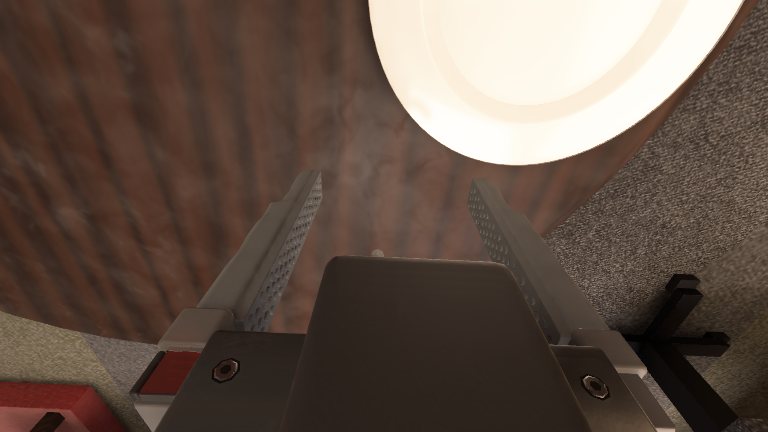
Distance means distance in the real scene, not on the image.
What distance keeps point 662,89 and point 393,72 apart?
213 mm

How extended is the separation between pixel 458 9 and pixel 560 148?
14.3 cm

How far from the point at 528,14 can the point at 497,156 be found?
0.349 feet

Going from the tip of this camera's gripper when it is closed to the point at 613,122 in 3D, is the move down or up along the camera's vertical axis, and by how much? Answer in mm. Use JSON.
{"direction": "up", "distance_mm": 63}

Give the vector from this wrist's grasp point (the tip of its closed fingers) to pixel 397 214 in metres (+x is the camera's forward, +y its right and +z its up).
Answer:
(0.150, 0.008, -0.014)

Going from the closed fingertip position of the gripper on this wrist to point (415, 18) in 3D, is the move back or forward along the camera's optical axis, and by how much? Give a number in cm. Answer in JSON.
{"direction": "forward", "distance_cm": 5.3}

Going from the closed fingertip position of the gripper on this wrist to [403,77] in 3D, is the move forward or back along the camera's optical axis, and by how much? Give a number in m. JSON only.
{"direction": "forward", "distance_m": 0.072}

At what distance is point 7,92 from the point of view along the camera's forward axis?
0.26 metres

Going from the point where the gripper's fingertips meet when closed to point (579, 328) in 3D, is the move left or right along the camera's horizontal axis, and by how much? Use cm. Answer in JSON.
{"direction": "right", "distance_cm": 4.4}

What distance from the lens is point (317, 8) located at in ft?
0.75

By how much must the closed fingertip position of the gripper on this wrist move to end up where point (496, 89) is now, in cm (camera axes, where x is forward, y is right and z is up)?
(8.2, 8.6, 8.8)

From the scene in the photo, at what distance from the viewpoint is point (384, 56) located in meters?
0.23

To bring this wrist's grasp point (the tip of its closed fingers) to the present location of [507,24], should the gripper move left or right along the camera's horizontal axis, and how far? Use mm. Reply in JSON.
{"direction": "right", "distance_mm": 85}

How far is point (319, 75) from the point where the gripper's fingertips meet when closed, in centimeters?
14.4

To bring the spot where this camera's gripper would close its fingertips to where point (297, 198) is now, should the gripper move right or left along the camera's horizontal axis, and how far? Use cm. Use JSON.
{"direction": "left", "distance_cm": 4.4}

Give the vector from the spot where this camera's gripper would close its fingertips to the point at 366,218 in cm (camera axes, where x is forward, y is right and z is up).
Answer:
(15.4, -2.5, -1.8)

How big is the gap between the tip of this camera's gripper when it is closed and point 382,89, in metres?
0.13

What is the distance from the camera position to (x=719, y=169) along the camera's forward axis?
0.76 meters

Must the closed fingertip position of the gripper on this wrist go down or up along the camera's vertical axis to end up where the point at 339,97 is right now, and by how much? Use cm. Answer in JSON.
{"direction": "up", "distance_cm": 8.6}

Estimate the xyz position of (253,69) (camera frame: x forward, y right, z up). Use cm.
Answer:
(25.0, -10.7, 12.0)
